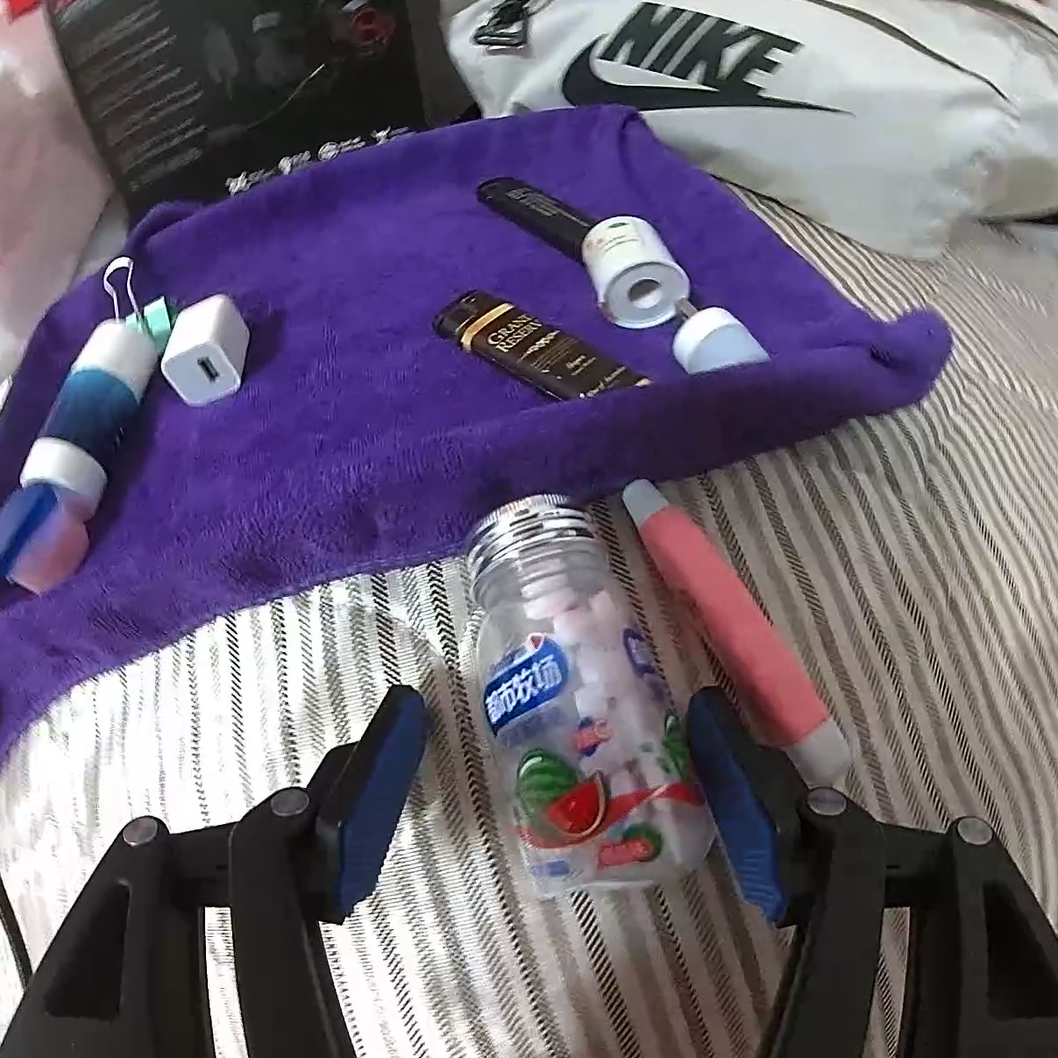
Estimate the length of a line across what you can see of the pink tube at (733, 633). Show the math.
Physical size ≈ 1.5 cm
Edge pixels: (710, 648), (764, 614)
Size in the image = √((764 - 710)² + (648 - 614)²) = 64 px
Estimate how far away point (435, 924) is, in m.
0.101
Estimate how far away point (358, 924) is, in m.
0.101
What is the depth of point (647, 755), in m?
0.088
